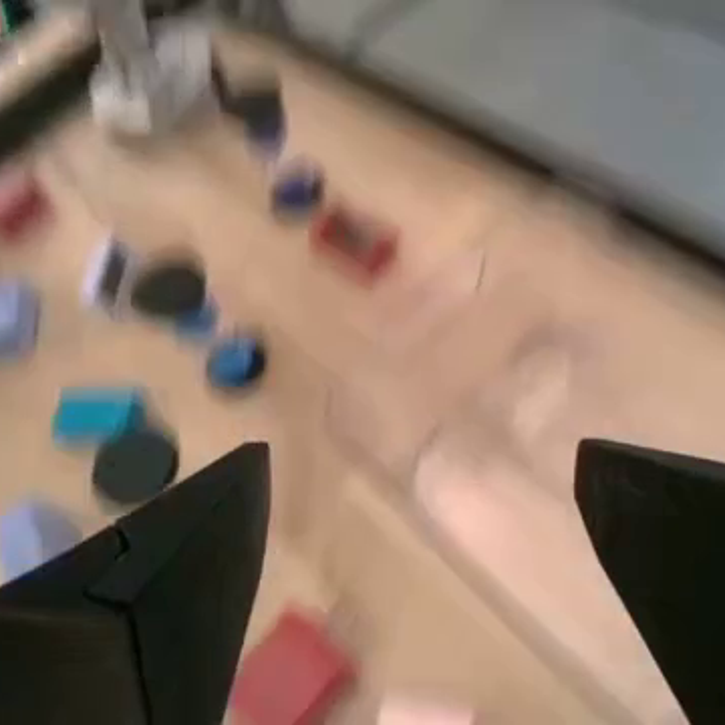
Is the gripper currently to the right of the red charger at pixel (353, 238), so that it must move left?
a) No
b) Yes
b
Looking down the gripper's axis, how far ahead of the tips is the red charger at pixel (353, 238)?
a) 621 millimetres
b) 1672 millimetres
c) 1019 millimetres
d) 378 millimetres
d
